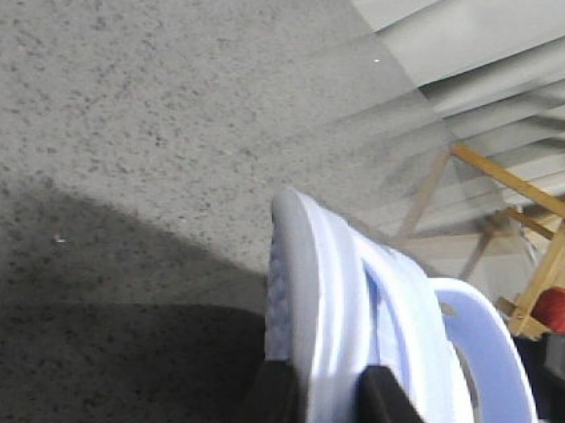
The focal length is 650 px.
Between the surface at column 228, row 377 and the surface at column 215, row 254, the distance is 0.055 metres.
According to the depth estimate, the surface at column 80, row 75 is 0.251 metres from the camera.
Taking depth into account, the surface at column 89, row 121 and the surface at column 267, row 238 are 0.126 metres apart.
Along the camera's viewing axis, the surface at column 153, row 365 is 0.240 metres out.
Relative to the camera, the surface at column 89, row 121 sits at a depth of 0.248 metres.
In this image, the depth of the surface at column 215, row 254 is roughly 0.298 metres.
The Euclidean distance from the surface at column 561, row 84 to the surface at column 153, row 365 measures 0.886 metres.
